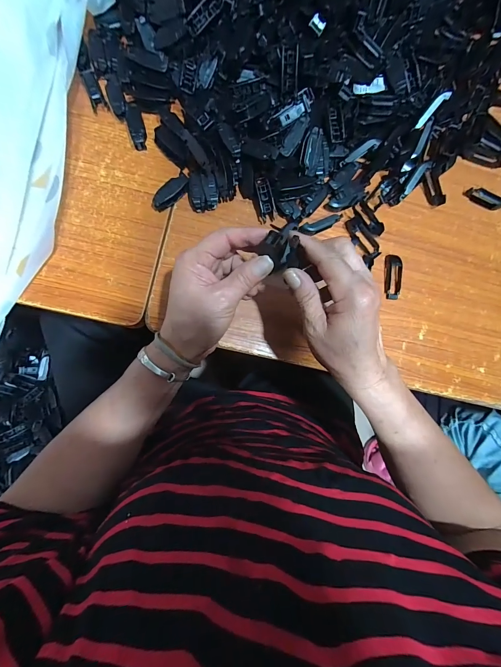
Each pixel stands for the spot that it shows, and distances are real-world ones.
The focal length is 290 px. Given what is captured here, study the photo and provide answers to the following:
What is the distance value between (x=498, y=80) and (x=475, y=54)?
0.05m

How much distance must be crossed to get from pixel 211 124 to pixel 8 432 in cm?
68.8

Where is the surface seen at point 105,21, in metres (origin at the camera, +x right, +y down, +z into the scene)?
(-0.172, -0.369, 0.348)

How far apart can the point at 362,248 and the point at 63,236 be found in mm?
354

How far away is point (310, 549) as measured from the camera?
19.6 cm

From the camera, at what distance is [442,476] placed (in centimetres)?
27.3

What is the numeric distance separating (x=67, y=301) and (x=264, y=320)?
0.22m

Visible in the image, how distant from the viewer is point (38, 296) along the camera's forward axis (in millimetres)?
327

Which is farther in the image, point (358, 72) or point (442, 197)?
point (442, 197)

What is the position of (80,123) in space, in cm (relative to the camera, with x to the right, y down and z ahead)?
(-20.2, -24.9, 34.9)

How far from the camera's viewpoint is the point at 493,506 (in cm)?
28.2

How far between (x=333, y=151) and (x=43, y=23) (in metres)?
0.34

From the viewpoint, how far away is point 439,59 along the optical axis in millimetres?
387

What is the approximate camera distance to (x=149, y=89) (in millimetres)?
347

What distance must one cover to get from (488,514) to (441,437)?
74 mm

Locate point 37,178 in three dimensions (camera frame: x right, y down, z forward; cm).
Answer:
(-24.0, -17.5, 33.1)

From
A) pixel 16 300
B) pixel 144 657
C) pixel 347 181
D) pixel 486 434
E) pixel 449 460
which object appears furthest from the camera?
pixel 486 434

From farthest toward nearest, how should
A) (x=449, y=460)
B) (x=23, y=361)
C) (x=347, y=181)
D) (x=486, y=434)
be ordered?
(x=23, y=361)
(x=486, y=434)
(x=347, y=181)
(x=449, y=460)

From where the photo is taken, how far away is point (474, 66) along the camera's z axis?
40.2 centimetres

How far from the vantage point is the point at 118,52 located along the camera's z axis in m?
0.34

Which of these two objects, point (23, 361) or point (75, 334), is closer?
point (75, 334)

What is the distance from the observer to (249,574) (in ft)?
0.60

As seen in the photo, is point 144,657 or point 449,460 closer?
point 144,657
